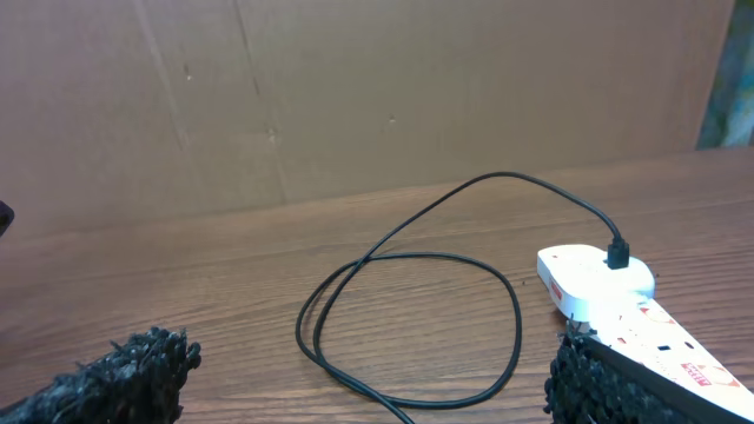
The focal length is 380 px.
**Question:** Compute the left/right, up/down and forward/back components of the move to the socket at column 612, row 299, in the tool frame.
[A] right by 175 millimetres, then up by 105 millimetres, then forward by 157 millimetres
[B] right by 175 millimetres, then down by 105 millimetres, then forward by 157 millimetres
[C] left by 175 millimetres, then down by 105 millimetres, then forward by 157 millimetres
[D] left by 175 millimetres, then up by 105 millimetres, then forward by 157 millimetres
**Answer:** [B] right by 175 millimetres, then down by 105 millimetres, then forward by 157 millimetres

